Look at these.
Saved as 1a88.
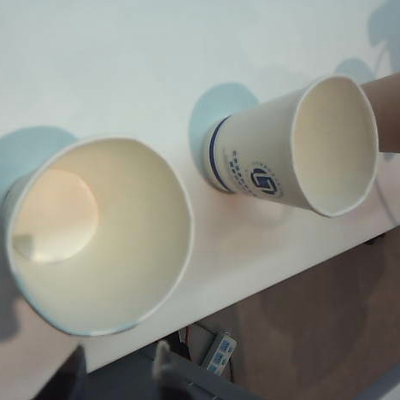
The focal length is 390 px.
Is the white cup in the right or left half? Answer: right
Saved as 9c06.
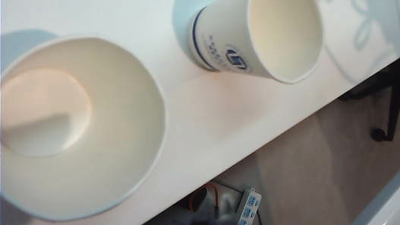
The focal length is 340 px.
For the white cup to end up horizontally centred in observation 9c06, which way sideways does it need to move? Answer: left
